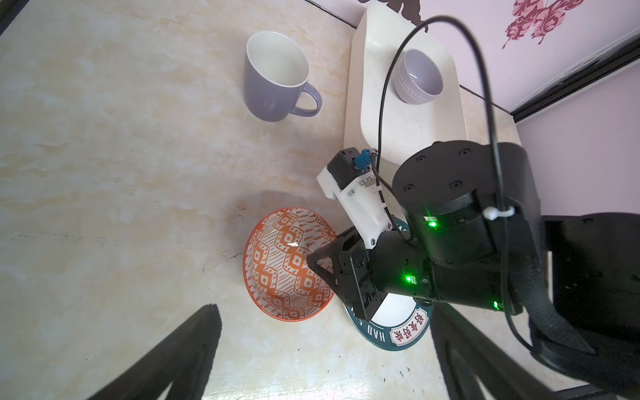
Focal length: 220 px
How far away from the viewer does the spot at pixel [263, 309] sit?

About 24.2 cm

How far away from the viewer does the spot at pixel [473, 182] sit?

About 12.6 cm

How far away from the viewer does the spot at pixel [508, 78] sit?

About 70.5 cm

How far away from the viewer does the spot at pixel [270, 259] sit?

About 28.7 cm

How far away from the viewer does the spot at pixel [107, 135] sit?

About 26.9 cm

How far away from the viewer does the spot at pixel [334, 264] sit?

About 22.5 cm

